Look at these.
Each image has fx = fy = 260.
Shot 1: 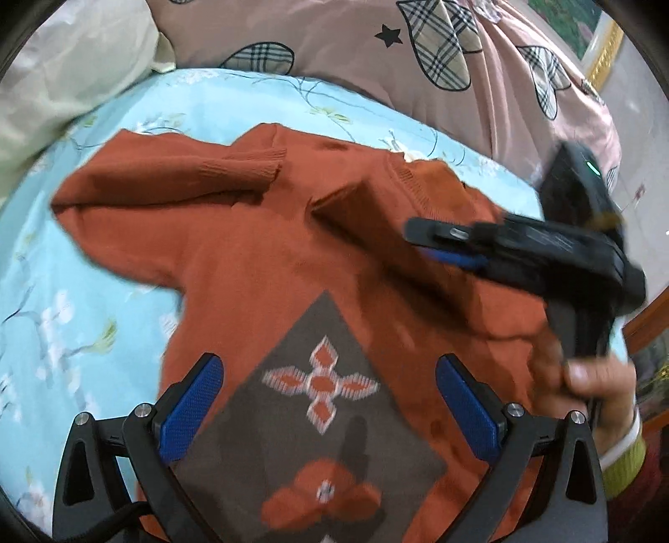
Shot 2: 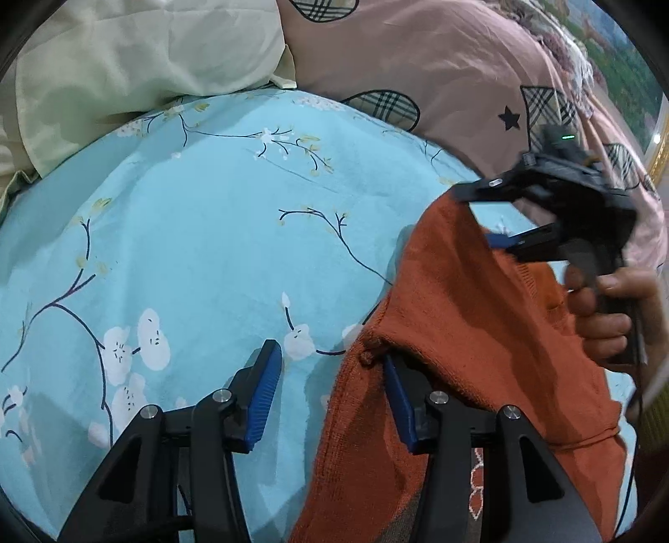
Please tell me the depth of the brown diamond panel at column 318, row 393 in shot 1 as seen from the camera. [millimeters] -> 143 mm.
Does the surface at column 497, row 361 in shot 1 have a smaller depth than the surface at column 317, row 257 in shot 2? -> Nope.
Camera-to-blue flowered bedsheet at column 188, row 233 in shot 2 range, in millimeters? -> 138 mm.
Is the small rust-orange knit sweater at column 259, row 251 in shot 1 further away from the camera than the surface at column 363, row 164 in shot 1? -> Nope.
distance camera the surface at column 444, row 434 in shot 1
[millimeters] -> 152 mm.
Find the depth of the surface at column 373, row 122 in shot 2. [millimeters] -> 353 mm.
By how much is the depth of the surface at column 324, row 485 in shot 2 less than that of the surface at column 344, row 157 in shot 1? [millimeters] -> 192 mm.
